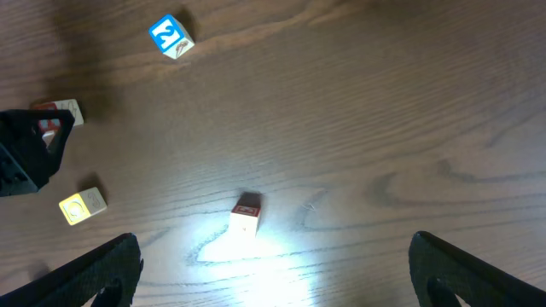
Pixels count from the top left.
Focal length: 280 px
If horizontal pixel positions are counted from the image's right edge, is the block at (169, 34)'s value larger or smaller than the gripper's?
1: smaller 2: larger

2: larger

If the gripper must move toward the block at (169, 34), should it shift left or right in the camera image?
1: right 2: left

2: left

Would a line sliding down from the top of the photo reach the cube at (245, 214) before the block at (169, 34)?
1: yes 2: no

2: no

